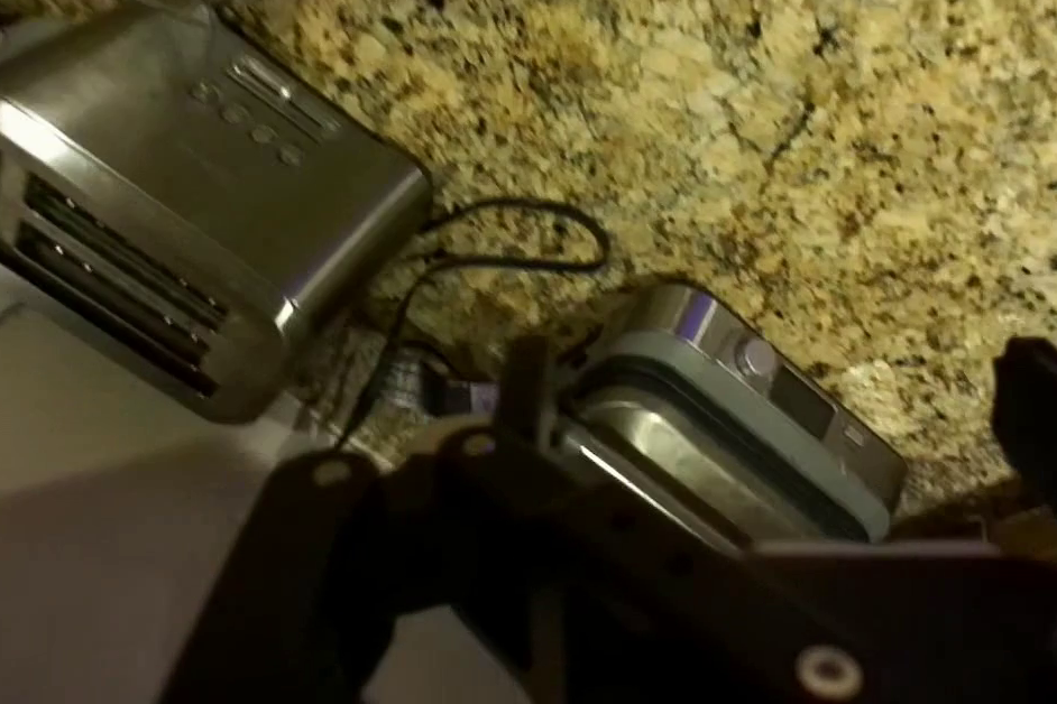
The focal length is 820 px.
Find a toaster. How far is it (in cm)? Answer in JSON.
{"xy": [185, 206], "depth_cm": 51.7}
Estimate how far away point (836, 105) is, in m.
0.544
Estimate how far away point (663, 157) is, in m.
0.605
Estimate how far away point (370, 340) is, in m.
0.810
